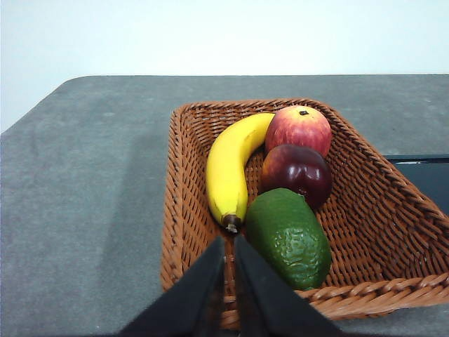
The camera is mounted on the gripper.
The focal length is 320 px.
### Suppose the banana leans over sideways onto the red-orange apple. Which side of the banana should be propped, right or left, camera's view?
right

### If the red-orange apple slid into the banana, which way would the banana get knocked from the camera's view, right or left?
left

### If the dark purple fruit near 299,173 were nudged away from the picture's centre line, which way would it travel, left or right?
right

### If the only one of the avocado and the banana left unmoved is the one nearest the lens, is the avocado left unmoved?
yes

